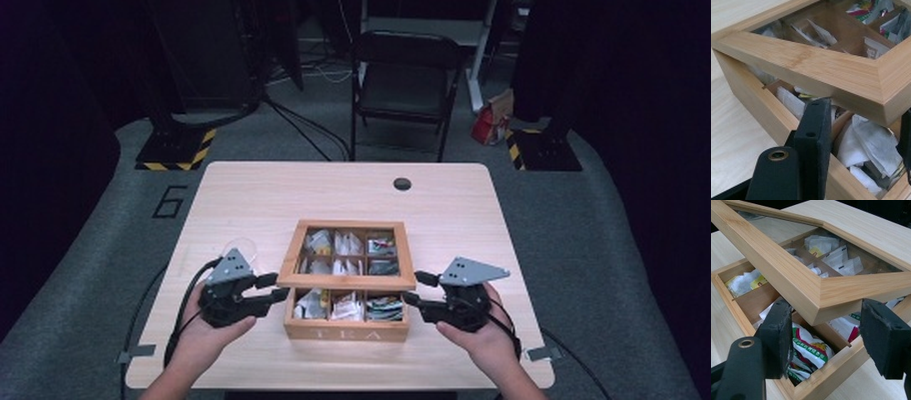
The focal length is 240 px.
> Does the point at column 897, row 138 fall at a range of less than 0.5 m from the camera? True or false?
True
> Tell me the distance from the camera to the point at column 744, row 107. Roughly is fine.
About 0.31 m
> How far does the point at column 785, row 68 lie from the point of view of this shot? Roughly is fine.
About 0.15 m
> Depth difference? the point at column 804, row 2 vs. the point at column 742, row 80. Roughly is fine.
About 0.06 m
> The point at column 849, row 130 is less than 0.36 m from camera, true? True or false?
True
